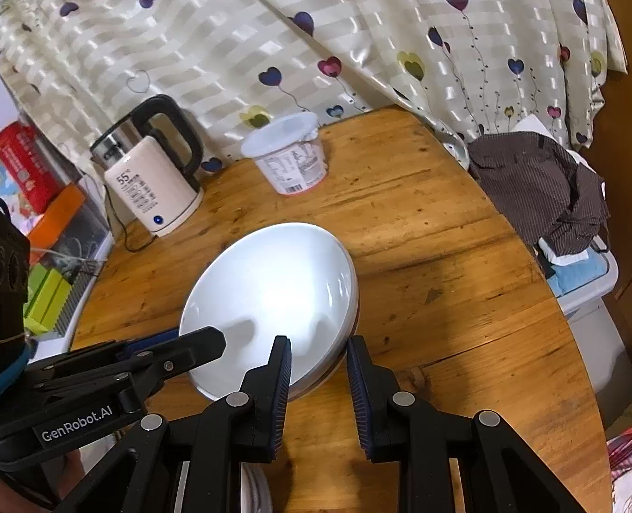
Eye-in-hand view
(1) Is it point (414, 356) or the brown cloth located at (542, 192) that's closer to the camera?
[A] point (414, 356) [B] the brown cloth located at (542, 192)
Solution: A
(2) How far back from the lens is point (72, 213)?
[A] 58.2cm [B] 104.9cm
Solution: A
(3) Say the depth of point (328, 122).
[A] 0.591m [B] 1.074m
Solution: A
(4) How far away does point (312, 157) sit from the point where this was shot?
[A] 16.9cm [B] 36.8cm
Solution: B
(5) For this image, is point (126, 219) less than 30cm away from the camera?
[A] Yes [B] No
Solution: B
